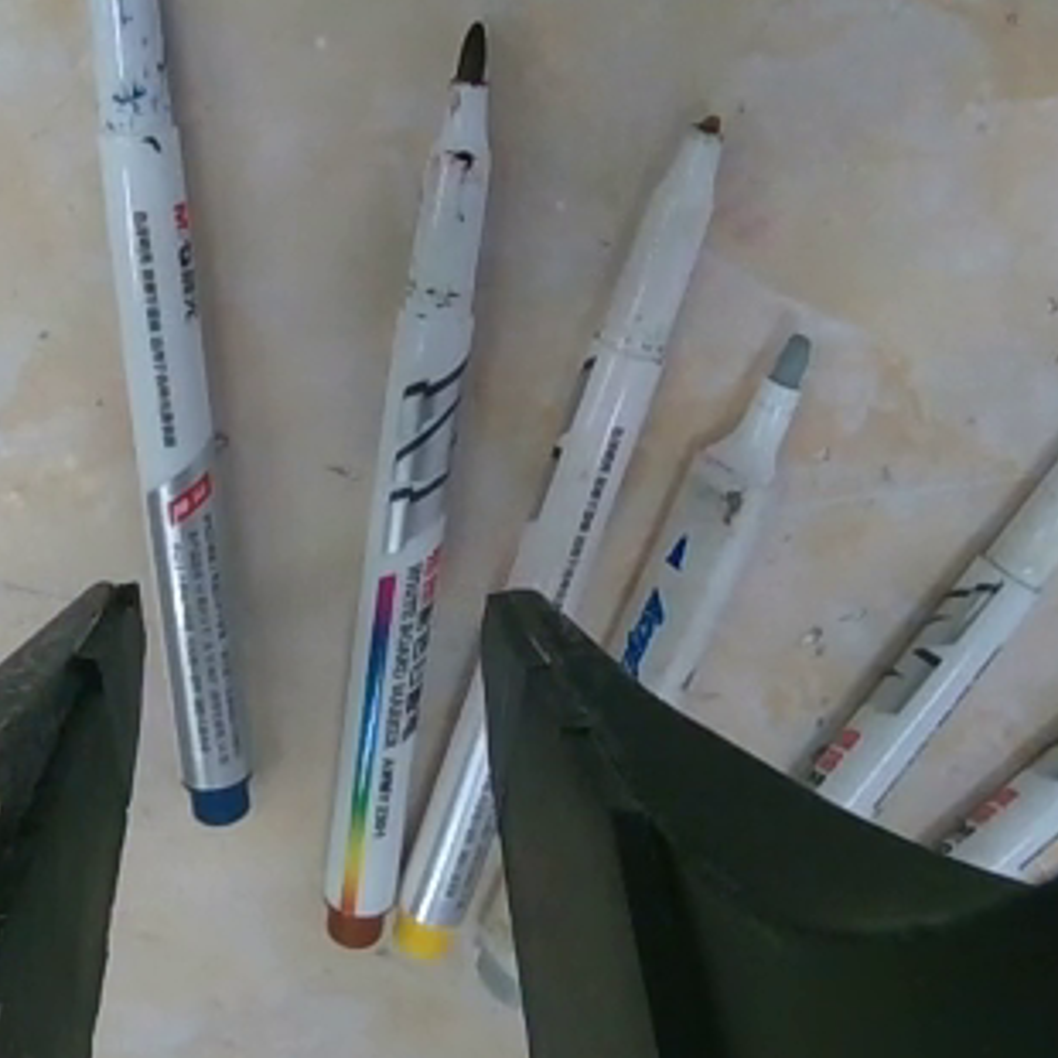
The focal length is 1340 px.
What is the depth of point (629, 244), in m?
0.176
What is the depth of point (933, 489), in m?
0.191
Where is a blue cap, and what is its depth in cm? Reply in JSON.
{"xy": [220, 807], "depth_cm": 19.2}
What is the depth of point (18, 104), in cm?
16.7
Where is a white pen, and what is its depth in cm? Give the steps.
Pixel: (141, 151)
Endpoints: (119, 324), (200, 314)
Apparent span = sqrt((200 - 119)^2 + (324 - 314)^2) = 82 px
True span ≈ 1.0 cm
Depth = focal length * true span / apparent span = 1340 * 1.0 / 82 = 16.3 cm
